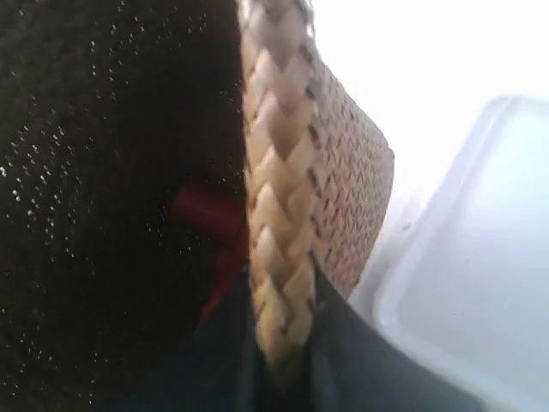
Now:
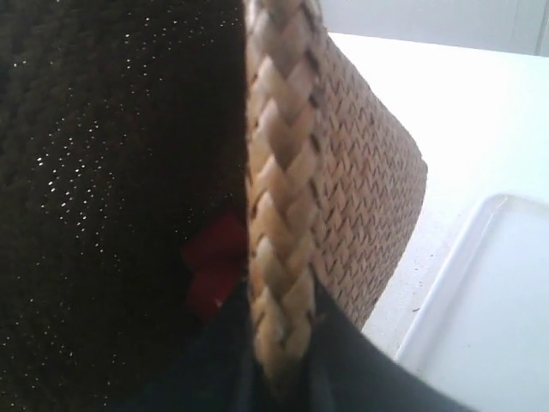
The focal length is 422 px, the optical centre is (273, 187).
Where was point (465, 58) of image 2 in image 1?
out of view
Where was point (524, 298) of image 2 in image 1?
[524, 232]
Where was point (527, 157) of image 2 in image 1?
[529, 76]
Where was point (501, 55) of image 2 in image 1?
out of view
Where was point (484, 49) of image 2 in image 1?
out of view
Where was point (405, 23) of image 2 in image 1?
out of view
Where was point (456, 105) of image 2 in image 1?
[450, 21]
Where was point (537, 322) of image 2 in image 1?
[539, 258]
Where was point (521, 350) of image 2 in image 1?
[520, 290]
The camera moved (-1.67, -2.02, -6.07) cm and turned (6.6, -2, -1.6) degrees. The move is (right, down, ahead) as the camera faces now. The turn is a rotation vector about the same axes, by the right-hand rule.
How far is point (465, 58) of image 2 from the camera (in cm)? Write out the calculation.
In image 1: out of view, so can't triangulate
Estimated depth ≈ 64.3 cm
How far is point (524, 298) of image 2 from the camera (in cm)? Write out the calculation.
In image 1: (524, 232)
Lens distortion: small
Without the rotation = (524, 232) rotated by (-6.6, 2, 1.6) degrees = (548, 291)
Parallax in x = 548 − 524 = 24 px
Pixels from centre = 548 − 273 = 275 px
Depth = (focal length × move right − pixels from centre × move ahead) ÷ parallax = (422 × (-1.67) − 275 × (-6.07)) ÷ 24 = (-704.74 − (-1669.25)) ÷ 24 = 964.51 ÷ 24 = 40.2 cm
